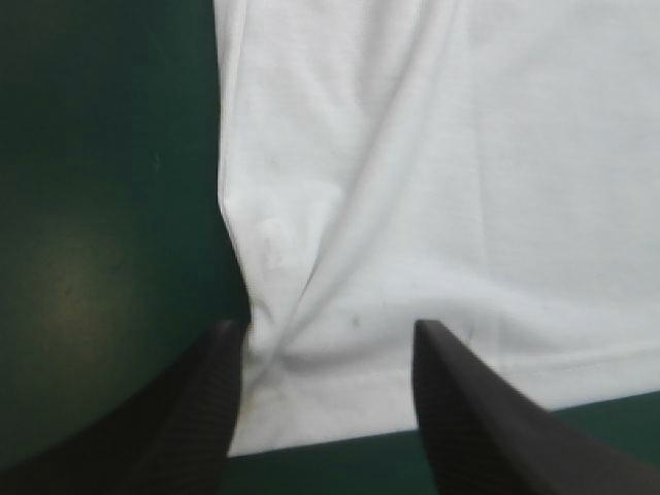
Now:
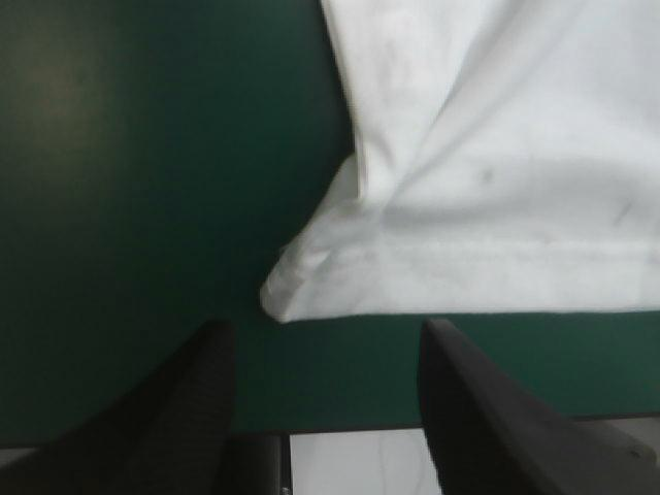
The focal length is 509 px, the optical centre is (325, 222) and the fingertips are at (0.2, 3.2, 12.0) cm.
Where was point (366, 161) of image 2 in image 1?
[255, 321]
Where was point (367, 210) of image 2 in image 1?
[257, 357]
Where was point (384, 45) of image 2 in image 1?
[263, 242]
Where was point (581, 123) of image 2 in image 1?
[415, 274]
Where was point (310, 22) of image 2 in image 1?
[216, 235]
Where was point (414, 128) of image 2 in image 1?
[285, 293]
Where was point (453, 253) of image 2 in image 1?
[348, 386]
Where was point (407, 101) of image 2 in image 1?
[279, 276]
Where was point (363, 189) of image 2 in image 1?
[252, 340]
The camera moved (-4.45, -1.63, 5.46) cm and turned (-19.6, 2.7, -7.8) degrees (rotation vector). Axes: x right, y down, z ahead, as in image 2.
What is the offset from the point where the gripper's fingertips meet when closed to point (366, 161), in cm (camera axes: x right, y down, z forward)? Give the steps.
Match in image 1: (255, 321)
Lens distortion: small
Without the rotation = (255, 321) rotated by (19.6, -2.7, 7.8) degrees = (230, 133)
Disparity in x = 230 - 366 = -136 px
Pixels from centre = 230 - 325 = -95 px
Depth = (focal length * move right - pixels from centre * move ahead) / disparity = (509 * (-4.45) - (-95) * 5.46) / (-136) = (-2265.05 - (-518.7)) / (-136) = -1746.35 / (-136) = 12.8 cm
Right of the camera = (x - centre x) * depth / focal length = (366 - 325) * 12.8 / 509 = 1.0 cm
Down from the camera = (y - centre y) * depth / focal length = (161 - 222) * 12.8 / 509 = -1.5 cm
From the fingertips = (right, down, depth) - fingertips = (1.0, -1.5, 12.8) - (0.2, 3.2, 12.0) = (0.8, -4.7, 0.8) cm
Is that point where the fingertips would close? no
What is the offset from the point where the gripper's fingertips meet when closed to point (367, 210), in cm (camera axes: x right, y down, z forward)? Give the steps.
Match in image 1: (257, 357)
Lens distortion: small
Without the rotation = (257, 357) rotated by (19.6, -2.7, 7.8) degrees = (229, 169)
Disparity in x = 229 - 367 = -138 px
Pixels from centre = 229 - 325 = -96 px
Depth = (focal length * move right - pixels from centre * move ahead) / disparity = (509 * (-4.45) - (-96) * 5.46) / (-138) = (-2265.05 - (-524.16)) / (-138) = -1740.89 / (-138) = 12.6 cm
Right of the camera = (x - centre x) * depth / focal length = (367 - 325) * 12.6 / 509 = 1.0 cm
Down from the camera = (y - centre y) * depth / focal length = (210 - 222) * 12.6 / 509 = -0.3 cm
From the fingertips = (right, down, depth) - fingertips = (1.0, -0.3, 12.6) - (0.2, 3.2, 12.0) = (0.8, -3.5, 0.6) cm
Is that point where the fingertips would close? no
